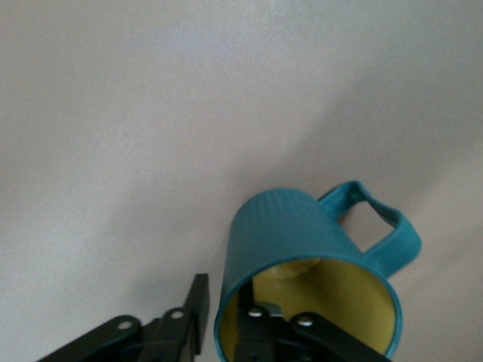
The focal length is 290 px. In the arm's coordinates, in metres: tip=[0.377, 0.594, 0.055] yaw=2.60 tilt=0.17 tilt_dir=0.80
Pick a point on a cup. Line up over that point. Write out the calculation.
Cup: pixel (303, 248)
Going straight down, the gripper lands at: (224, 288)
Offset right in the image ≈ 0.037 m
Offset up in the image ≈ 0.041 m
Image right, in the arm's axes = (cos(yaw), sin(yaw)) = (cos(2.60), sin(2.60)) = (-0.857, 0.516)
Image up, in the arm's axes = (-sin(yaw), cos(yaw)) = (-0.516, -0.857)
Move = offset right × image right + offset up × image up = 0.037 × (-0.857, 0.516) + 0.041 × (-0.516, -0.857) = (-0.053, -0.016) m
Goal = tip + move = (0.377, 0.594) + (-0.053, -0.016) = (0.324, 0.578) m
Distance to move = √((-0.053)² + (-0.016)²) = 0.055 m
Lined up before moving (within 0.02 m)? 0.055 ≥ 0.02, so no
